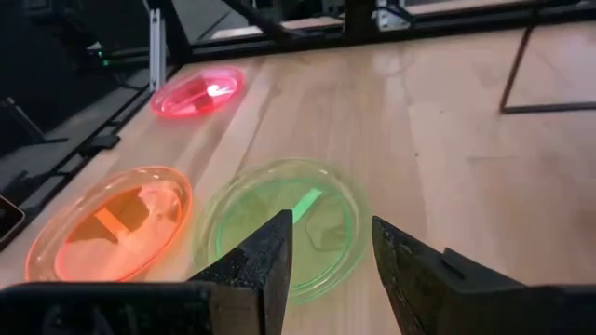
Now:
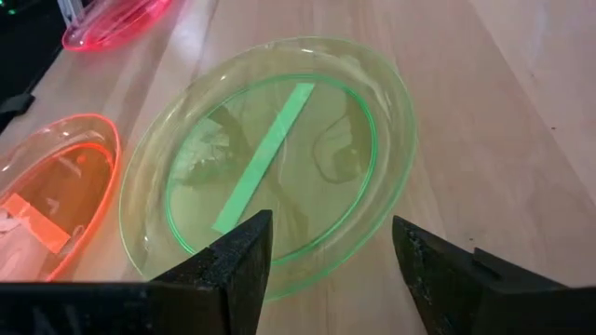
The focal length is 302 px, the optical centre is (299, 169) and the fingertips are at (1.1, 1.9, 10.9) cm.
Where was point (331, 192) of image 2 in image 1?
[317, 257]
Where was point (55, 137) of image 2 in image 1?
[148, 176]
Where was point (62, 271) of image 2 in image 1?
[139, 270]
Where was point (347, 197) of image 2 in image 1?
[328, 262]
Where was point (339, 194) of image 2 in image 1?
[322, 259]
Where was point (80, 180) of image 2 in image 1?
[156, 211]
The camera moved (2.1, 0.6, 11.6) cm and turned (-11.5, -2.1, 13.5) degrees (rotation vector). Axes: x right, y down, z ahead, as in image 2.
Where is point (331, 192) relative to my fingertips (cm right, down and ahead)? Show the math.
Same point in image 1: (317, 257)
Lens distortion: small, but the shift is too small to rely on once the turn is undone
Depth by eye ≈ 13.5 cm
Right of the camera = (x − centre x) × depth / focal length = (331 − 299) × 13.5 / 302 = 1.4 cm
Down from the camera = (y − centre y) × depth / focal length = (192 − 169) × 13.5 / 302 = 1.0 cm
From the fingertips = (right, down, depth) − fingertips = (1.4, 1.0, 13.5) − (1.1, 1.9, 10.9) = (0.3, -0.9, 2.6) cm
Between the fingers? no
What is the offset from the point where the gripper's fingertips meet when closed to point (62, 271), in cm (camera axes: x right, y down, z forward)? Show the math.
Same point in image 1: (139, 270)
Lens distortion: small
With the camera's turn undone = (139, 270) rotated by (11.5, 2.1, -13.5) degrees = (180, 236)
Parallax in x = 180 − 62 = 118 px
Pixels from centre = 180 − 299 = -119 px
Depth = (focal length × move right − pixels from centre × move ahead) / parallax = (302 × 2.1 − (-119) × 11.6) / 118 = (634.2 − (-1380.4)) / 118 = 2014.6 / 118 = 17.1 cm
Right of the camera ≈ -13.6 cm
Down from the camera ≈ 5.8 cm
From the fingertips = (right, down, depth) − fingertips = (-13.6, 5.8, 17.1) − (1.1, 1.9, 10.9) = (-14.7, 3.9, 6.2) cm
Between the fingers? no
